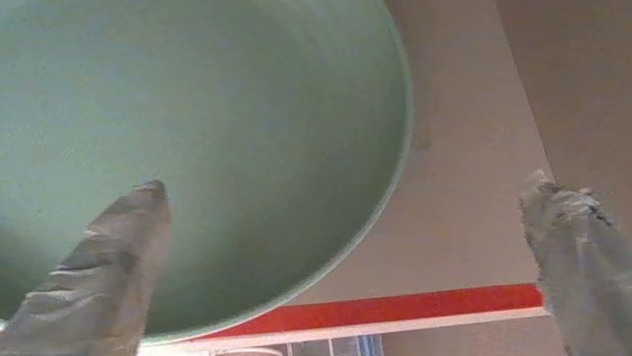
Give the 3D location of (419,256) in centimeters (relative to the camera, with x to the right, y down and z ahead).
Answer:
(4.0, 3.0, 22.0)

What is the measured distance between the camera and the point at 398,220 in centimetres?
22.6

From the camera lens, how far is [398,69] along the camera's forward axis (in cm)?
23.1

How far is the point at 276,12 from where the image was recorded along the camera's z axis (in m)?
0.266

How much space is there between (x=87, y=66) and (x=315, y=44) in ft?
0.316

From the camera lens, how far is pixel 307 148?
0.234m

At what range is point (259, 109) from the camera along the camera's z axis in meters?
0.242

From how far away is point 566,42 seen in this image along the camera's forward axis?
231 millimetres

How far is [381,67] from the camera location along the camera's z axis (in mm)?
239

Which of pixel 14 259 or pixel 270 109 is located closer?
pixel 14 259

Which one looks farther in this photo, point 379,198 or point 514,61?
point 514,61

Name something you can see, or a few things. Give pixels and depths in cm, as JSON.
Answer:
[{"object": "dish", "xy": [117, 101], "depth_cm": 23.5}]

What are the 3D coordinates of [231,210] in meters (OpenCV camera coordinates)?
(-0.032, 0.013, 0.217)

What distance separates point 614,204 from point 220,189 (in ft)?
0.474

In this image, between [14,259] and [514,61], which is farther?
[514,61]

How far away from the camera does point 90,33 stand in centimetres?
24.8

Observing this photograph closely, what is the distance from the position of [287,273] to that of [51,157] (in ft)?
0.337

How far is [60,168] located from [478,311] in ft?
0.547
